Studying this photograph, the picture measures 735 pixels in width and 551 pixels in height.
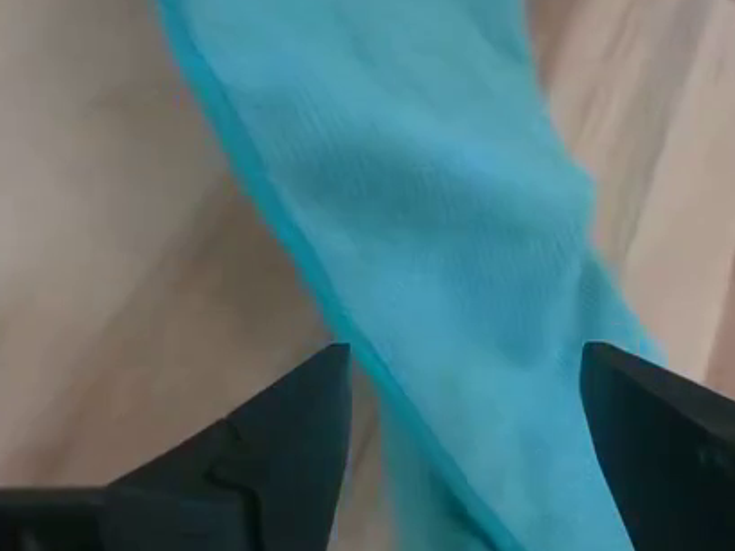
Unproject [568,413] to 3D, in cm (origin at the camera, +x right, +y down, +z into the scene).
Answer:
(6.0, 4.1, 17.0)

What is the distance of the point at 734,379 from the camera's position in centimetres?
20.2

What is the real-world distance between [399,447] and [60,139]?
0.129 metres

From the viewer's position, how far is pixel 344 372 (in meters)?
0.095

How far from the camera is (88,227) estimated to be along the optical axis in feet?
0.541

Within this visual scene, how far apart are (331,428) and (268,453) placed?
0.023 meters

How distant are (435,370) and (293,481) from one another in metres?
0.093

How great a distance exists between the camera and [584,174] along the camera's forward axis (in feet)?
0.684

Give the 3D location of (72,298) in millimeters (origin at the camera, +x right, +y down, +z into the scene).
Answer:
(-77, 6, 158)

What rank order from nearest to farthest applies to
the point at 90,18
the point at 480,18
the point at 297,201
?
the point at 297,201 < the point at 90,18 < the point at 480,18

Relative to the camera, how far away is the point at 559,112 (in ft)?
0.719

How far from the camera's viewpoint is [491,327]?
0.169 meters

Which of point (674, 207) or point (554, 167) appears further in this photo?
point (674, 207)

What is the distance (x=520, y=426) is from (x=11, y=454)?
0.422 feet

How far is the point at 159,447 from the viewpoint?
153 millimetres

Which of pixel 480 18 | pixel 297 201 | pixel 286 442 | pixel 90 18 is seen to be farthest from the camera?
pixel 480 18

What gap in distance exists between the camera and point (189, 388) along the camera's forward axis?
15.9 cm

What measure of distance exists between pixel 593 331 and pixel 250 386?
10.7cm

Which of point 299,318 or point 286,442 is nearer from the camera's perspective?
point 286,442

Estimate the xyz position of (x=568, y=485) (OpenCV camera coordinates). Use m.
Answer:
(0.057, 0.060, 0.163)

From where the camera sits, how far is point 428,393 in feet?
0.513

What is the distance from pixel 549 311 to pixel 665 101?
12.7 centimetres
